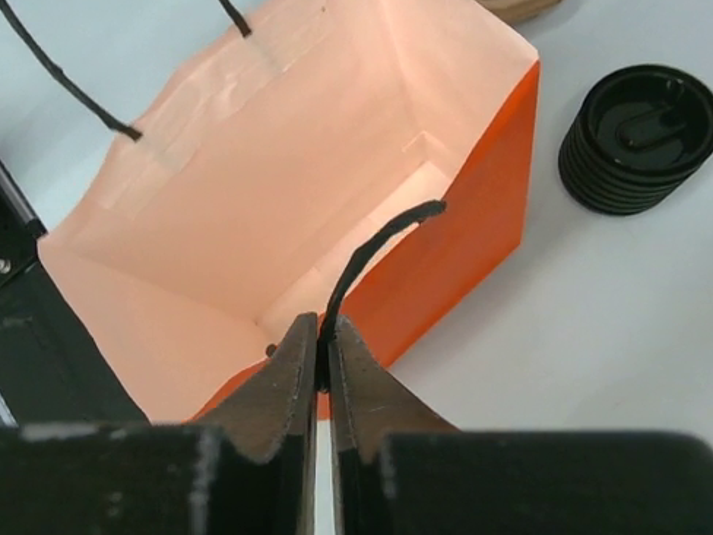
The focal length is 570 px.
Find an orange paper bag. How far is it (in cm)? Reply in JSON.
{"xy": [374, 95], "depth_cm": 33.0}
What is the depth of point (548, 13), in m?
0.518
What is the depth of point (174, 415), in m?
0.220
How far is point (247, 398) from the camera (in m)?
0.091
